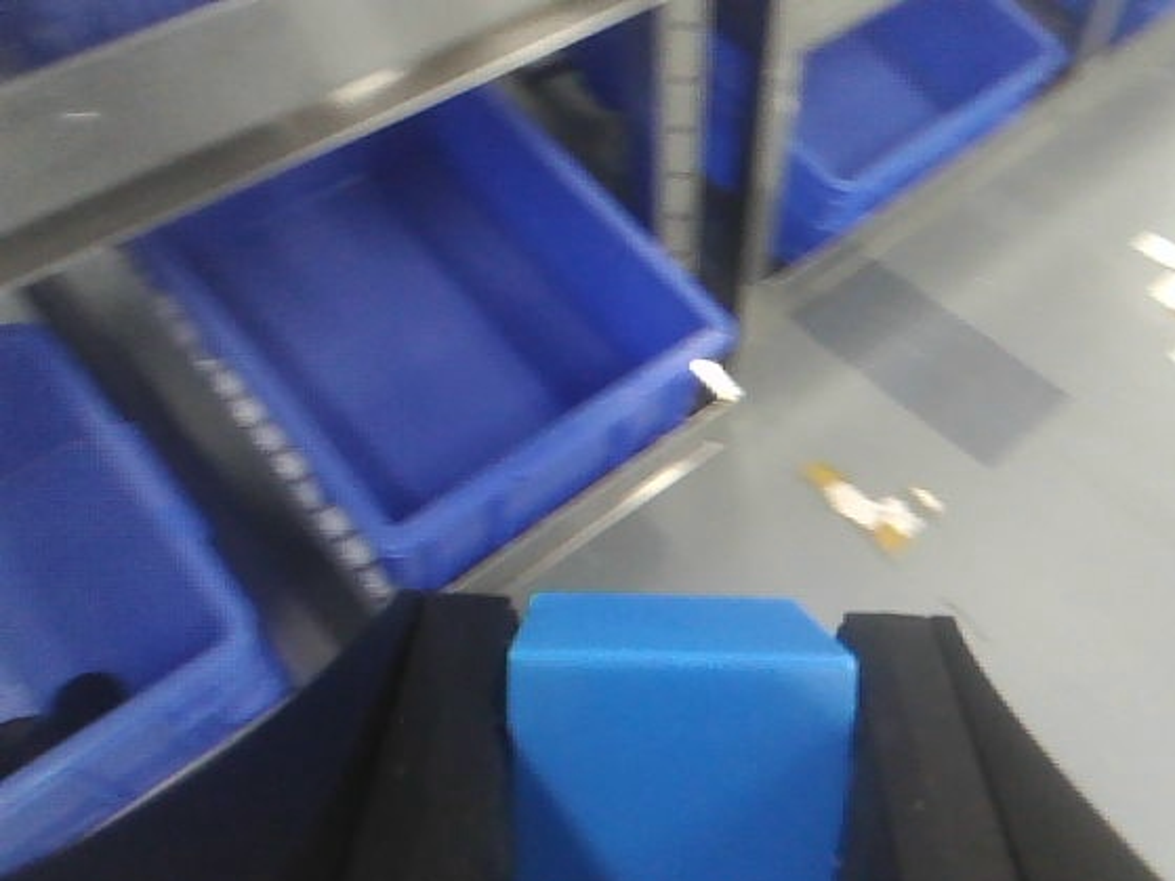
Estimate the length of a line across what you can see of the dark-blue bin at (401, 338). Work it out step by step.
Real size ≈ 36.7 cm
Edge pixels: (289, 429), (593, 183)
Apparent size = sqrt((593 - 289)^2 + (429 - 183)^2) = 391 px
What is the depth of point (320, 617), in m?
1.085
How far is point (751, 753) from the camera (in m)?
0.111
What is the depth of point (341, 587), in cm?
108.8
